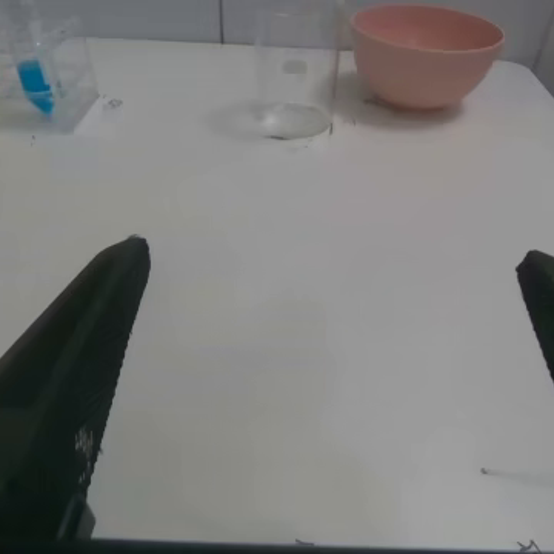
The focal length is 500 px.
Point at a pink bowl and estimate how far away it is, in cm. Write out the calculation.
Position in the image: (430, 62)
Opposite edges: (356, 56), (496, 56)
Size in the image = 496 - 356 = 140 px
Real size: about 12.5 cm
Distance = focal length * real size / size in the image = 500 * 12.5 / 140 = 44.6 cm
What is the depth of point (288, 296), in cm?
30.5
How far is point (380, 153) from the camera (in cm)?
44.1
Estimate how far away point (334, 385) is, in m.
0.259
